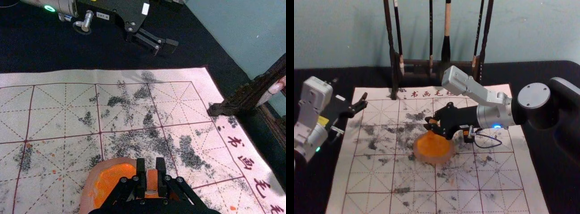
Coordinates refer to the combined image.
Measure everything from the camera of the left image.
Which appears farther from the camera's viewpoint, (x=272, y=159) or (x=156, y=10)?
(x=156, y=10)

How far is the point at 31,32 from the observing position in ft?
1.22

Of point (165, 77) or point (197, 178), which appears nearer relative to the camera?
point (197, 178)

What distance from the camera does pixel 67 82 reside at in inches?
12.07

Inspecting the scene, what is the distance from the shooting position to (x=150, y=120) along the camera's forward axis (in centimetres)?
29.1

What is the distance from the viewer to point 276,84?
234 mm

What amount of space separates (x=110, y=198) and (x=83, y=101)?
0.20m

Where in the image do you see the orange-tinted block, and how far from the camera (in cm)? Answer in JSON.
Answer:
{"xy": [152, 181], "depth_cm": 14.9}

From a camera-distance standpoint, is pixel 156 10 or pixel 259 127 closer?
pixel 259 127

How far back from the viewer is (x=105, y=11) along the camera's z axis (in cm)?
23.2

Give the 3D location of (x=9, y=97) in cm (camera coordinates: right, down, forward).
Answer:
(-20.4, -1.5, 26.9)

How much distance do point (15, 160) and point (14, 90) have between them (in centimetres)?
11.9

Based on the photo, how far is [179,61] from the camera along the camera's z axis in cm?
40.4

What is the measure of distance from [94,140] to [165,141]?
4.17 inches

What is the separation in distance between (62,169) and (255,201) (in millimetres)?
260

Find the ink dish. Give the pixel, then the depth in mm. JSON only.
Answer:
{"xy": [109, 181], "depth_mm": 208}

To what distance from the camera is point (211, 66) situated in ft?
1.36

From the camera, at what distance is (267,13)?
36.3 centimetres

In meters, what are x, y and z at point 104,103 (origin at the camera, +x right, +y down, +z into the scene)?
(-0.062, -0.006, 0.294)
